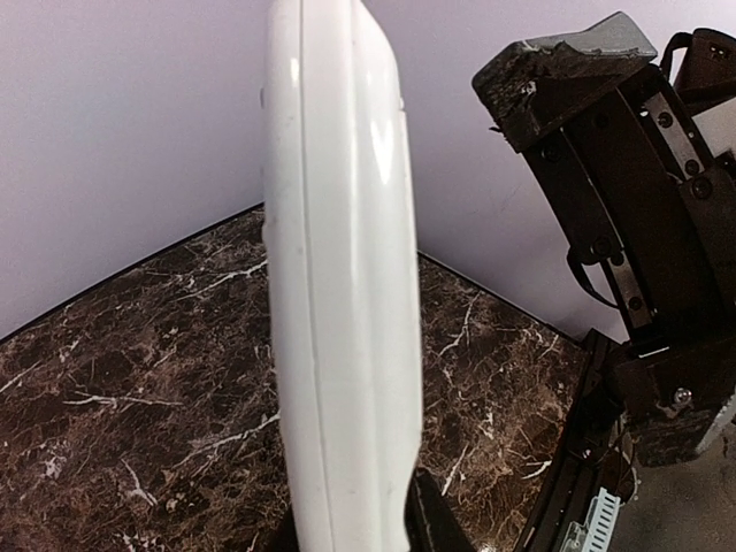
Which is at less depth: the spot at [484, 413] or the spot at [151, 407]? The closer one is the spot at [151, 407].
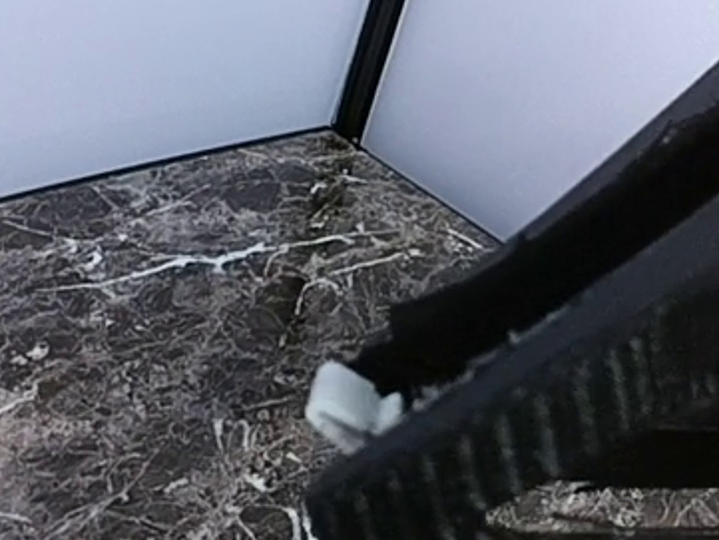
Which is at less depth: the spot at [216, 289] or the spot at [479, 192]? The closer one is the spot at [216, 289].
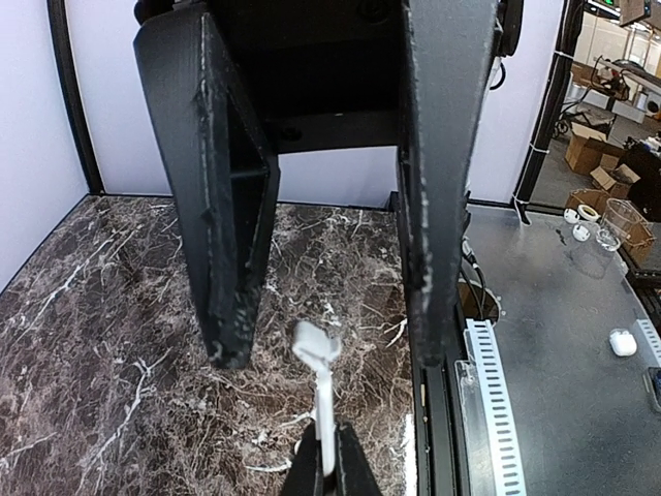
Which is at less depth: the spot at [469, 399] or the spot at [27, 242]? The closer one is the spot at [469, 399].
